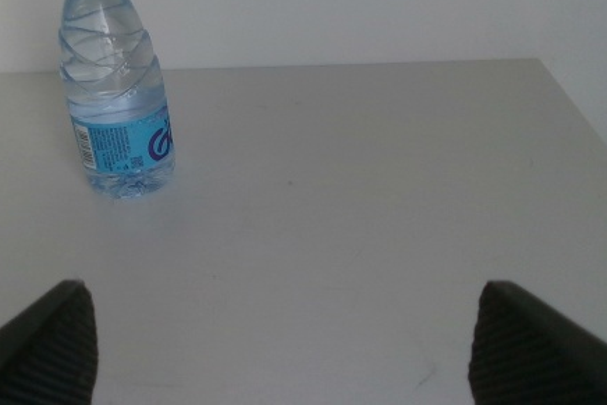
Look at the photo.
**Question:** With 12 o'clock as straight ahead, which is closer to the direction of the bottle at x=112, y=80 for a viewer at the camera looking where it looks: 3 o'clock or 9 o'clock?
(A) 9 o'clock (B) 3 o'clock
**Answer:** A

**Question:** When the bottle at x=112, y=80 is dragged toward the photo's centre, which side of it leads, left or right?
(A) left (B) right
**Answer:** B

